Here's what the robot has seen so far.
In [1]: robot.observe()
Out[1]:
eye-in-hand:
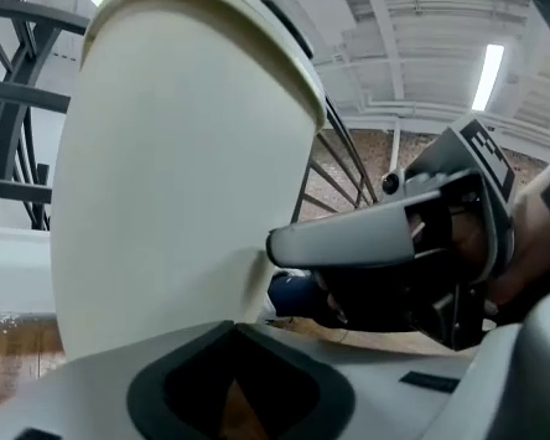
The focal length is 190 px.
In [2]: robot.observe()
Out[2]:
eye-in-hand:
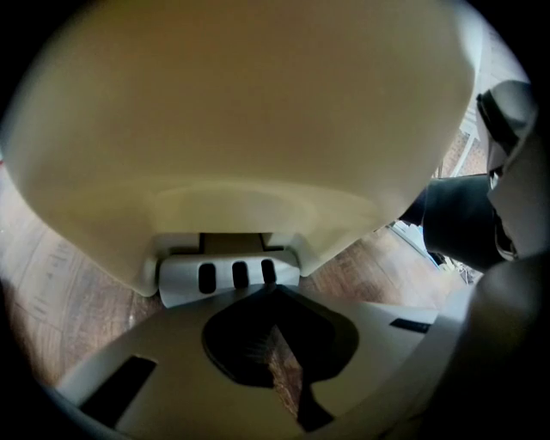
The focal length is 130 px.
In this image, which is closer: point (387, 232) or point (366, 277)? point (366, 277)
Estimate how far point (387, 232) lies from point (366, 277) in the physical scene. 0.38 meters
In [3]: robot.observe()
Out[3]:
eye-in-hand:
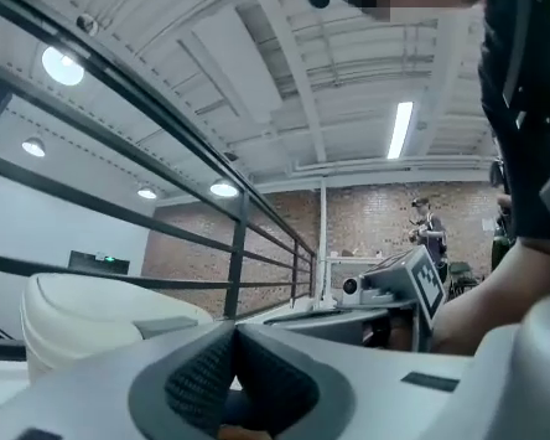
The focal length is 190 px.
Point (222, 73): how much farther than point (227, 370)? 2.30 meters
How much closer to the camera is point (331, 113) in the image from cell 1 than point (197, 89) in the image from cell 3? 1.63 meters
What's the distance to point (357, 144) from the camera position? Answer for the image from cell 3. 4.24 meters
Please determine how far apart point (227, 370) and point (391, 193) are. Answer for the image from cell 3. 5.52 meters
